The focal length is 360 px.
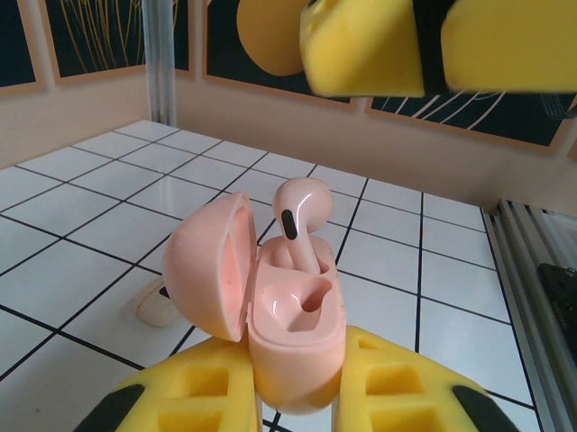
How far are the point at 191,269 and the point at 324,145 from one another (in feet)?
2.256

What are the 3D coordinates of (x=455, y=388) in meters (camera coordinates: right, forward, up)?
(0.030, 0.062, -0.030)

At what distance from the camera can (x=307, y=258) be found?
0.291ft

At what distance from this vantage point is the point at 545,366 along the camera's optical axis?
1.130 ft

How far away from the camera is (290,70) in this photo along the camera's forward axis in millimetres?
690

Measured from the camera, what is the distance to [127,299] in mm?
343

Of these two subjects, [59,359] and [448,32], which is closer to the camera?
[448,32]

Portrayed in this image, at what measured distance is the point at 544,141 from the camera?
0.602m

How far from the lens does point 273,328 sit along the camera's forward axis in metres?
0.069

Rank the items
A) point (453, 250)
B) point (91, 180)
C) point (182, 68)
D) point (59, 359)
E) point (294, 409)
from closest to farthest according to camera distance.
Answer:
point (294, 409)
point (59, 359)
point (453, 250)
point (91, 180)
point (182, 68)

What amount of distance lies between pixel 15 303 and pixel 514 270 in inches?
22.62

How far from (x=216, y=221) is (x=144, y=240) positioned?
379 millimetres

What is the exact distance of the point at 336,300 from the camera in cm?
7.8

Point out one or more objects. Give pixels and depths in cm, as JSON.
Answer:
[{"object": "charging case", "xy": [293, 315], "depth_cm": 8.0}]

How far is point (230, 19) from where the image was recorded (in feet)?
2.240

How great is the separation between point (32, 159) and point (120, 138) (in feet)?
0.509

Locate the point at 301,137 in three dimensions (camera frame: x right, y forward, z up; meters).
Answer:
(0.031, 0.737, 0.167)

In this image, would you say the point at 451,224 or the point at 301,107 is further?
the point at 301,107
